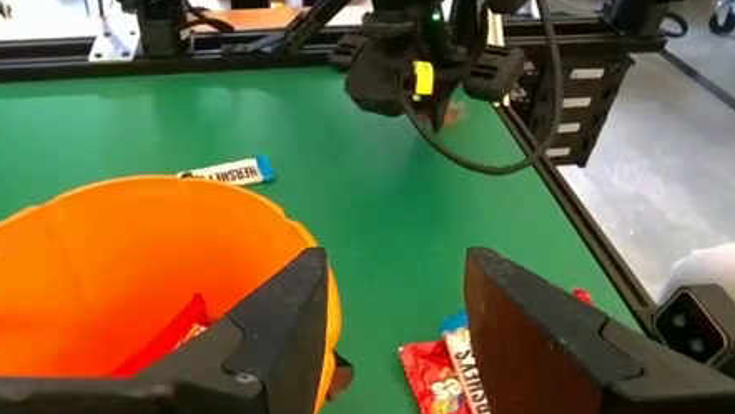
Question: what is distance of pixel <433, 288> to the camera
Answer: 40.8 cm

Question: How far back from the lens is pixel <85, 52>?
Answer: 60.6 cm

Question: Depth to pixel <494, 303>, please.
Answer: 8.6 cm

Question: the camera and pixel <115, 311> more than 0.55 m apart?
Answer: Nope

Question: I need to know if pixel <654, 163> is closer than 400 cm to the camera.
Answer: Yep

